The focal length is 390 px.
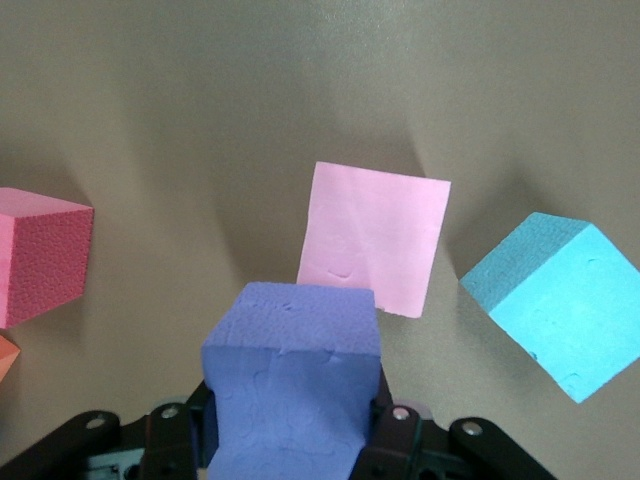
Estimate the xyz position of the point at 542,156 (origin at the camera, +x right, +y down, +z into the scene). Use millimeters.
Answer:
(124, -50, 217)

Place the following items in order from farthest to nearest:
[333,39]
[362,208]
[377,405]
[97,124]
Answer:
1. [97,124]
2. [333,39]
3. [362,208]
4. [377,405]

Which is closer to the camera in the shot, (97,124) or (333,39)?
(333,39)

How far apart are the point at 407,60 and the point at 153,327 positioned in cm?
22.9

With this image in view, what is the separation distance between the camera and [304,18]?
21.7cm

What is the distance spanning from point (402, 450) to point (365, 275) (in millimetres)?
91

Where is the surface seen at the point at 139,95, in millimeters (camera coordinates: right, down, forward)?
(-111, -90, 232)

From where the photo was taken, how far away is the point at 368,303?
154mm

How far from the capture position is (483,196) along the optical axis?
224 millimetres

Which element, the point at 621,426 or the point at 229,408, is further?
the point at 621,426

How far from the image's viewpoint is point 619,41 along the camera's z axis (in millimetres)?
204

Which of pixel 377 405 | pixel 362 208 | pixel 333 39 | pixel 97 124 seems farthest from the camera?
pixel 97 124

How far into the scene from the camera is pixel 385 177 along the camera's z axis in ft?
0.56

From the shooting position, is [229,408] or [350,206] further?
[350,206]

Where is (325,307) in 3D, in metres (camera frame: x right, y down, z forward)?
(0.001, 0.024, 0.149)

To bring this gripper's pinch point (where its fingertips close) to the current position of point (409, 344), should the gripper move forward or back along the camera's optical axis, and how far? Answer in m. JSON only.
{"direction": "forward", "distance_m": 0.079}

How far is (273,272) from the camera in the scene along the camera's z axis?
0.24 meters

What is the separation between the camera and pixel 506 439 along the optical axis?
0.337ft

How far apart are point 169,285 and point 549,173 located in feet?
0.79

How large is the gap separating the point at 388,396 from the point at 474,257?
129mm

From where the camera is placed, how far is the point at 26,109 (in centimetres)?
24.0

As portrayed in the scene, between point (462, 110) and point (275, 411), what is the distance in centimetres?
18.4

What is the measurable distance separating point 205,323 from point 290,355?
147mm

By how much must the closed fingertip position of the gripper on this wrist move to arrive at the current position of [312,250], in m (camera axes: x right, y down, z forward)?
(0.005, -0.059, 0.013)

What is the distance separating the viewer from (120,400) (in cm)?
26.9

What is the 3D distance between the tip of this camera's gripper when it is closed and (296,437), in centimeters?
3.4

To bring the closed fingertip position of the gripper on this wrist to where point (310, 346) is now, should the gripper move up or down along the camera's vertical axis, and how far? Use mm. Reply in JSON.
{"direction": "up", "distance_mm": 29}
